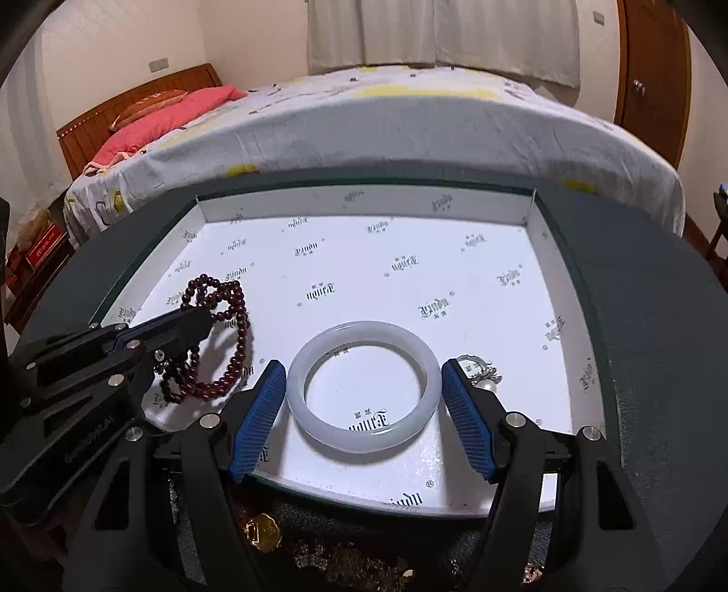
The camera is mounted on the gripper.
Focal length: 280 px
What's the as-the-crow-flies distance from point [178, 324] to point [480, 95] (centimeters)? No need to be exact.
roughly 46cm
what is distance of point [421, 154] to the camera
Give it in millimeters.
roughly 359mm
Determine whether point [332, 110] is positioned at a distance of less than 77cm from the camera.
yes
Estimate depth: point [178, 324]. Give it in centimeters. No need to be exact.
roughly 11cm
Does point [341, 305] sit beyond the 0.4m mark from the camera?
no
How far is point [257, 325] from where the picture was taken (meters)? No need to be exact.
roughly 0.17m
